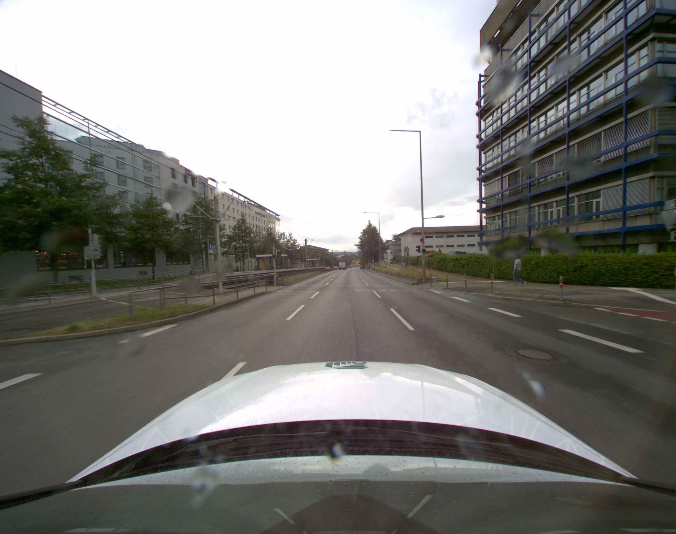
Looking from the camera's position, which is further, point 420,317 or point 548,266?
point 548,266

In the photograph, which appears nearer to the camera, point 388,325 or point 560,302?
point 388,325

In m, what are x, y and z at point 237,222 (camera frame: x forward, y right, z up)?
(63.34, -26.46, 10.69)

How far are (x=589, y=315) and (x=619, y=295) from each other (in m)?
4.93

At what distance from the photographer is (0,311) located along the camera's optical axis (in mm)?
10475

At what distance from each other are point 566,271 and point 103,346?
20493 mm

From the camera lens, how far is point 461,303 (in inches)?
373

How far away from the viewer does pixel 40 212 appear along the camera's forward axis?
22081mm

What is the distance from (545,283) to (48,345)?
20.6 meters

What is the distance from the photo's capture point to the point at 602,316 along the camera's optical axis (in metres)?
7.07

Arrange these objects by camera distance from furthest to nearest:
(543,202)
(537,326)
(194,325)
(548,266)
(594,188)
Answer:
(543,202)
(594,188)
(548,266)
(194,325)
(537,326)

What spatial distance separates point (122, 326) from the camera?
20.9 feet

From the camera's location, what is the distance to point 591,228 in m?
18.0

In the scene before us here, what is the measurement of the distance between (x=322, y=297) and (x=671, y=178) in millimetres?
22094

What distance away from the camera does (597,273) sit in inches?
533

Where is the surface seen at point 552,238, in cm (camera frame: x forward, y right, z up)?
(2121, 1759, 224)

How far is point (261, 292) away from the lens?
13.9 meters

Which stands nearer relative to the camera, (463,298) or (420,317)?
(420,317)

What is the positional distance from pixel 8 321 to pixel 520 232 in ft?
110

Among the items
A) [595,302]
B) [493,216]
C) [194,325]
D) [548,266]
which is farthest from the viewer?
[493,216]

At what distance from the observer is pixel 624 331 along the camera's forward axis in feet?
18.2

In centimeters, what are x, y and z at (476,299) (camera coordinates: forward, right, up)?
(1050, 557, -140)

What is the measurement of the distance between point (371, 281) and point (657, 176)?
61.1 feet
